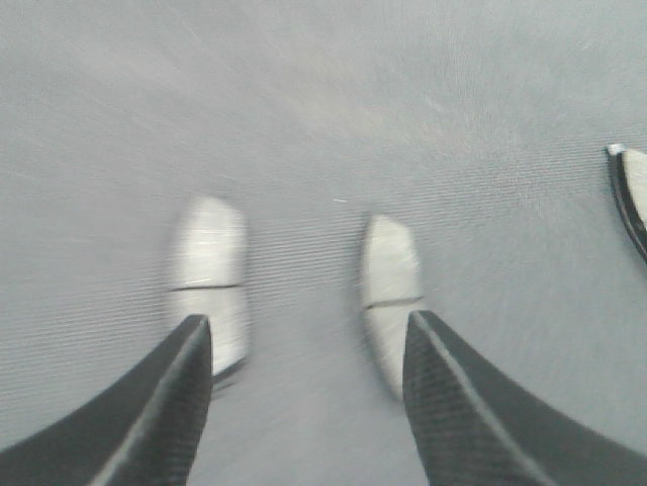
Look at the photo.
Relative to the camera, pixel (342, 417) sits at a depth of 27.4cm.
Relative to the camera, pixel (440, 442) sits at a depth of 9.2cm.
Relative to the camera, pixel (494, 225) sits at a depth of 33.3cm.
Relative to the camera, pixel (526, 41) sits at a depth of 40.6cm.
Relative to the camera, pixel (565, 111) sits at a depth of 38.1cm.
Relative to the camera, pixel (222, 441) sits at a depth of 26.2cm.
